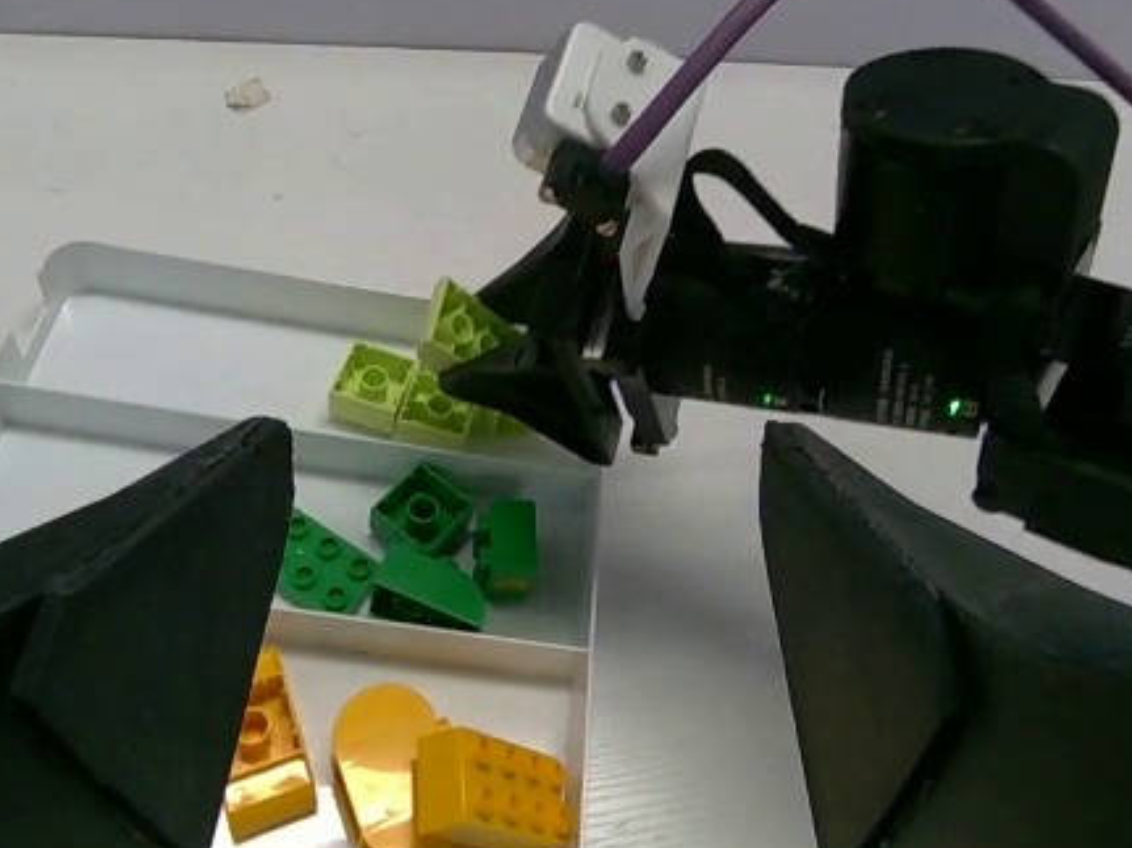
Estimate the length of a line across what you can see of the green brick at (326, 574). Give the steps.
Actual size: about 3.2 cm
Endpoints: (319, 611), (335, 534)
Size in pixels = sqrt((335 - 319)^2 + (611 - 534)^2) = 79 px
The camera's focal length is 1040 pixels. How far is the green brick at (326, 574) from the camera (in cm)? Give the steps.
Depth = focal length * actual size / size in pixels = 1040 * 3.2 / 79 = 42.1 cm
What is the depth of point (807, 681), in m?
0.119
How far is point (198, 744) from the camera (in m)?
0.113
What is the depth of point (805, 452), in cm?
12.6
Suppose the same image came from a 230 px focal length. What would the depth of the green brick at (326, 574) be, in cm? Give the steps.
Depth = focal length * actual size / size in pixels = 230 * 3.2 / 79 = 9.3 cm
